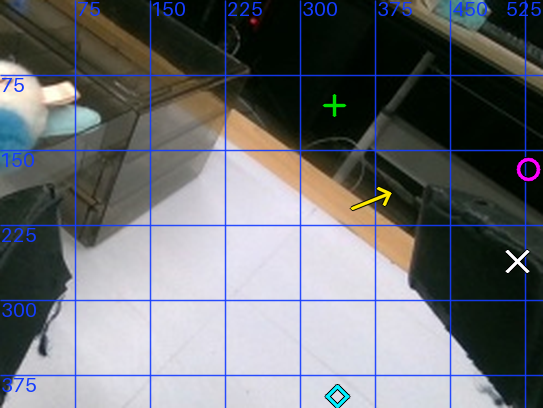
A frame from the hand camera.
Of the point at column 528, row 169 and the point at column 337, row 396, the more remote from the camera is the point at column 528, row 169.
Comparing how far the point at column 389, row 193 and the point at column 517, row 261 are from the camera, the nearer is the point at column 517, row 261.
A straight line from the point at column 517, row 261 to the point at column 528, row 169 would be 1.67 meters long.
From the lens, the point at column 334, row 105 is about 1.74 meters away.
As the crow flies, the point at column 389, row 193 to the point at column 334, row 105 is 0.47 meters.
